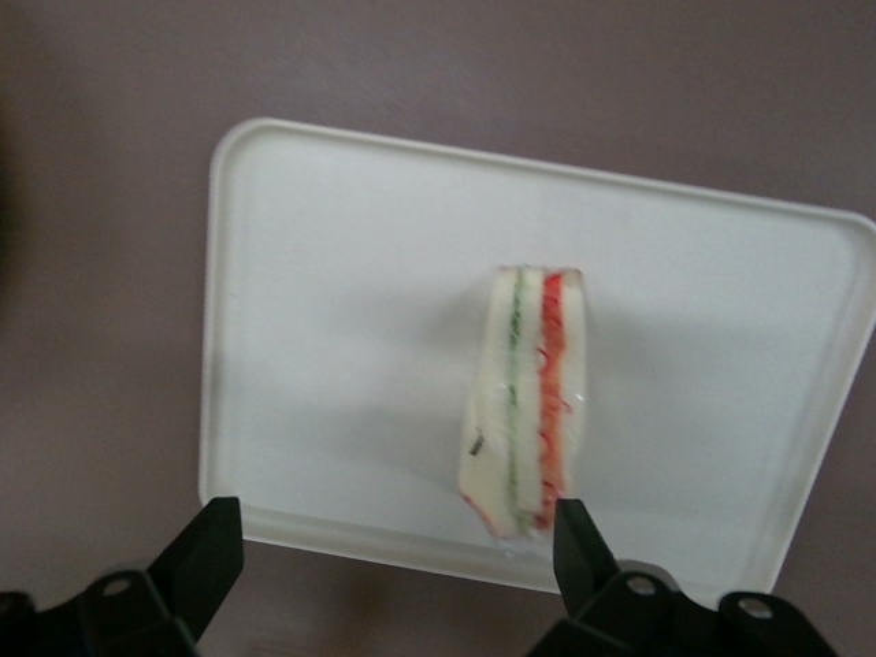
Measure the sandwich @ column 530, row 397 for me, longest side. 146 millimeters
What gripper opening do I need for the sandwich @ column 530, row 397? 58 millimeters
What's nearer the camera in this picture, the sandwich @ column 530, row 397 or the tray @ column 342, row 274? The sandwich
